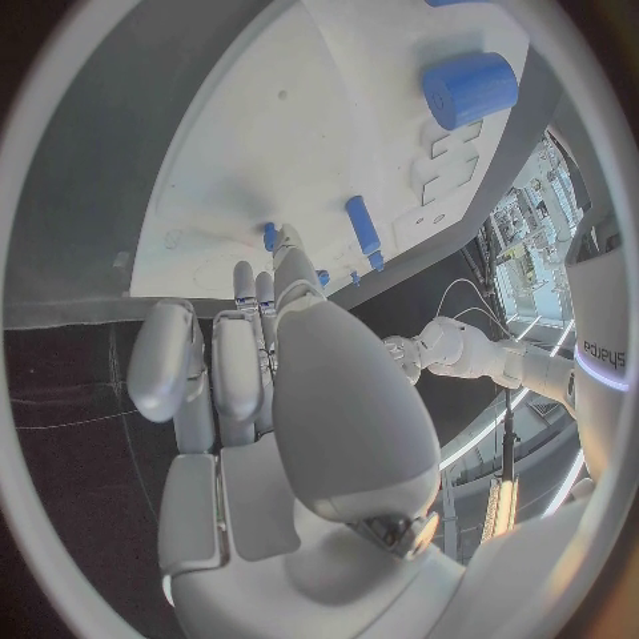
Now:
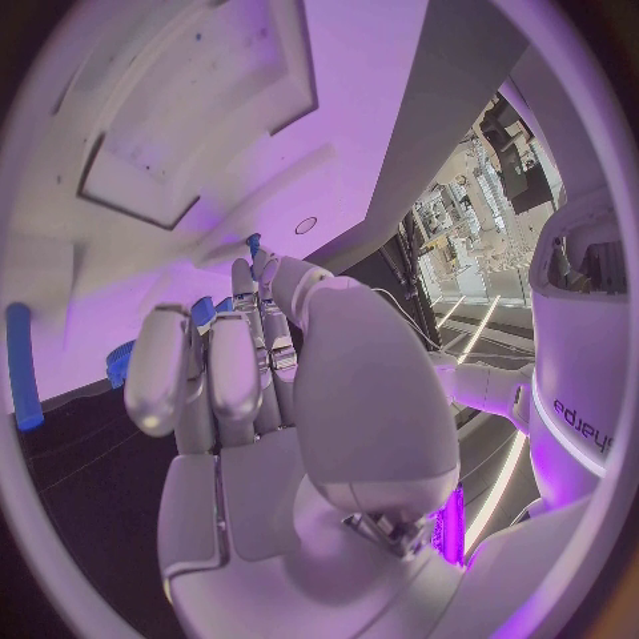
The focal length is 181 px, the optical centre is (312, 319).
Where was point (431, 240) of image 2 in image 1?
[509, 248]
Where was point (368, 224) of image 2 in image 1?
[461, 224]
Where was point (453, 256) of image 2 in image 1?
[530, 268]
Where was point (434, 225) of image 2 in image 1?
[511, 233]
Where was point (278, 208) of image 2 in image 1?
[434, 208]
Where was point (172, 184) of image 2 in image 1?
[433, 193]
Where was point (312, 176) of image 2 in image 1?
[450, 195]
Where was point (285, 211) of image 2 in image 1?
[435, 209]
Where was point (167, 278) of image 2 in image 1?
[379, 229]
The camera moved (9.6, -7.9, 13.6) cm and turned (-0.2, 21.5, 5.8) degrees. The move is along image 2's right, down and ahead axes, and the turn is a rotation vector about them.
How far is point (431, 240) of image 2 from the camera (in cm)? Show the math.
Same point in image 1: (509, 248)
Lens distortion: too large to triangulate
Depth ≈ 279.4 cm
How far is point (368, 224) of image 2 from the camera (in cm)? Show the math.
Same point in image 1: (461, 224)
Lens distortion: too large to triangulate
Depth ≈ 28.1 cm
